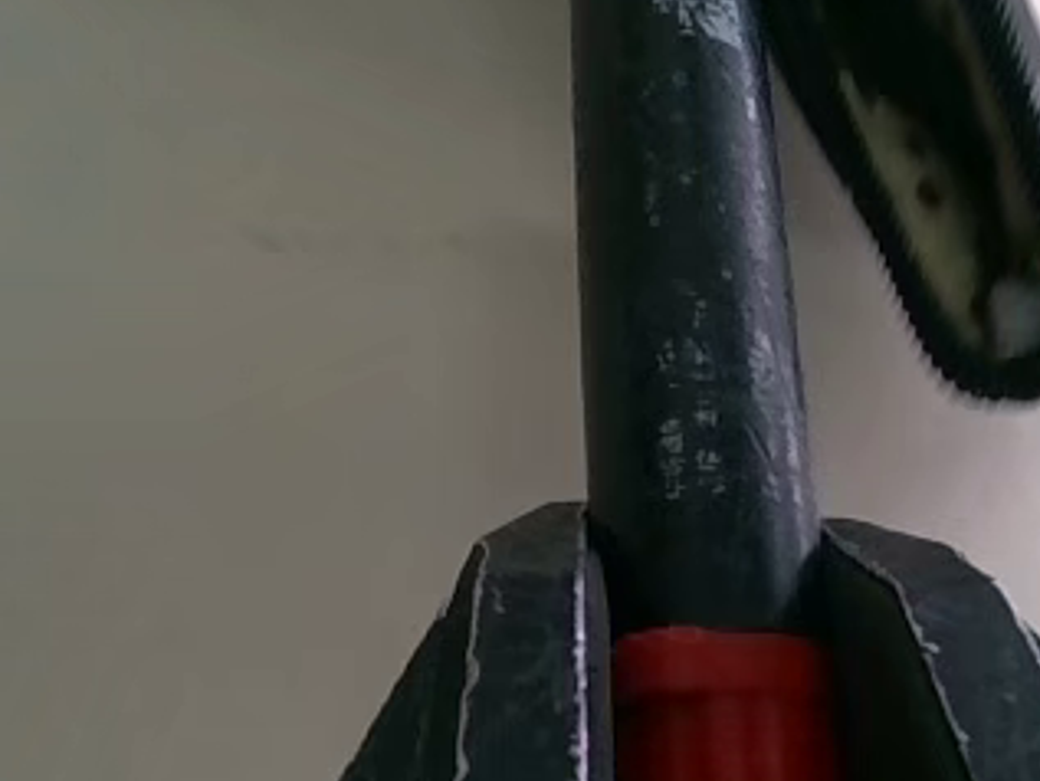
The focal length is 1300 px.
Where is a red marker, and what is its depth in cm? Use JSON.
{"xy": [687, 277], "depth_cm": 10.1}
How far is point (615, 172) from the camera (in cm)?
10.9
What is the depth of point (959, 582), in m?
0.079
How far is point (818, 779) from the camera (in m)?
0.079
